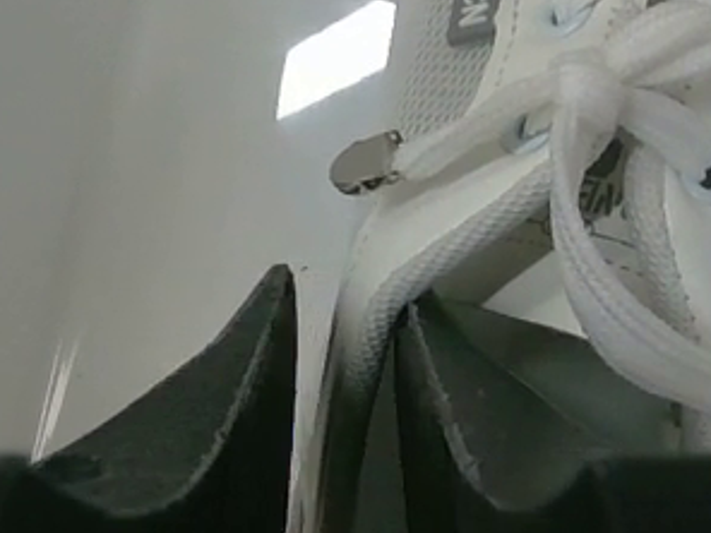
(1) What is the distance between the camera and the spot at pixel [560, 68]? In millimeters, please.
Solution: 117 mm
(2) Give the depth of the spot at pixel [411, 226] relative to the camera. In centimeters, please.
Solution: 12.6 cm
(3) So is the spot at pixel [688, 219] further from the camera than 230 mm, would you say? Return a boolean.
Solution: False
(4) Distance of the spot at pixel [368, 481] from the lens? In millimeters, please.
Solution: 129 mm
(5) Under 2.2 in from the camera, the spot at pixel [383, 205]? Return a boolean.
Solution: False
